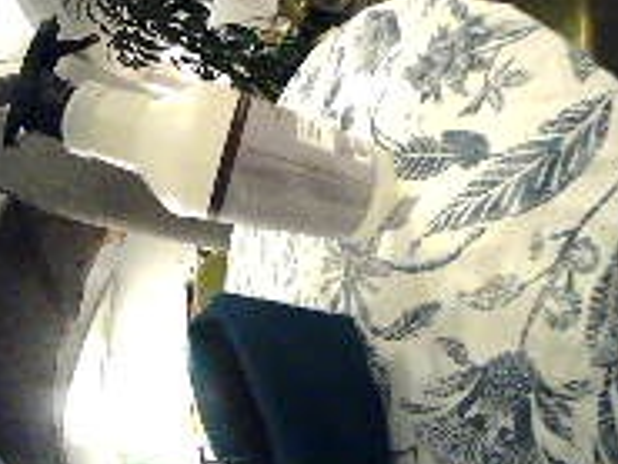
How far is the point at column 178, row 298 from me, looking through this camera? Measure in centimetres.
The depth is 464.3 cm.
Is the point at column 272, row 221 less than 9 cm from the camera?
No.
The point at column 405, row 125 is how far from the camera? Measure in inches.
Maybe 6.6 in.
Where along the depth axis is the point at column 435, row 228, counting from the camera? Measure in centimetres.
Approximately 13.6 cm.
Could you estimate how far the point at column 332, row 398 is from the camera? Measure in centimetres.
Its depth is about 14.2 cm.
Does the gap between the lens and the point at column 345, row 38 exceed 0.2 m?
Yes.
